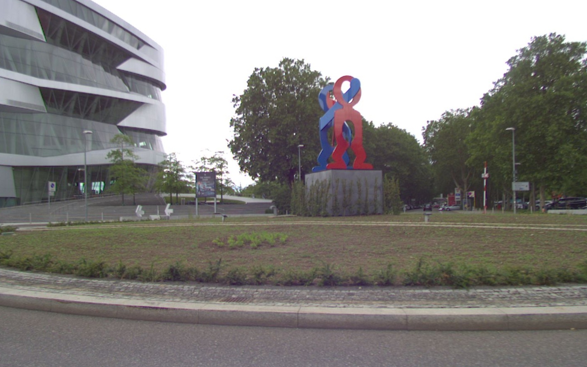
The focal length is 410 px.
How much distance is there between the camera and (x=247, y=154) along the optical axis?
61089 millimetres

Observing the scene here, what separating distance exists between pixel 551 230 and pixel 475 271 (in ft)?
25.6

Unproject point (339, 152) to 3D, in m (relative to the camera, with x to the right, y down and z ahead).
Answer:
(2.41, -1.60, 22.17)

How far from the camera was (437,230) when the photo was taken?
12.2 m

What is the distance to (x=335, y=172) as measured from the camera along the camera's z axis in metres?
21.2

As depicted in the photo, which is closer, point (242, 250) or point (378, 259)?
point (378, 259)

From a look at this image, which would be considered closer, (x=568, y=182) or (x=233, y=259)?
(x=233, y=259)

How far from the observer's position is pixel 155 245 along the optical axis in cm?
1120

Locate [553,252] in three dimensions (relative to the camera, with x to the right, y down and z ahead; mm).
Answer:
(5131, 1335, 8391)

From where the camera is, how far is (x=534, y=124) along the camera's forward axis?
48.6 meters

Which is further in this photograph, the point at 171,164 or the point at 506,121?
the point at 171,164

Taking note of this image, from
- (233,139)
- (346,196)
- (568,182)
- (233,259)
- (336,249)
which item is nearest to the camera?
(233,259)

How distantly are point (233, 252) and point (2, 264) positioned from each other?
191 inches

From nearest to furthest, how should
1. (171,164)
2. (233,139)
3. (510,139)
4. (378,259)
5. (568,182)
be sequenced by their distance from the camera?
(378,259), (568,182), (510,139), (233,139), (171,164)

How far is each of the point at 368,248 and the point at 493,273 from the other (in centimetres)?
352

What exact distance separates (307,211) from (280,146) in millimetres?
36098

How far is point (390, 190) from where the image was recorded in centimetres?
2173

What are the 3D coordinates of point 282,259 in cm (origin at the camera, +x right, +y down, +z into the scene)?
(-24, 153, 844)

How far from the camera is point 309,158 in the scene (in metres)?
57.1

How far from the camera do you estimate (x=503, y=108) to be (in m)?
52.3

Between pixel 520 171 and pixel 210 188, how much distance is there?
40194mm

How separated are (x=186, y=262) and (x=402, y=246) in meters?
4.83

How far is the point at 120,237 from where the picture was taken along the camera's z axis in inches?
526
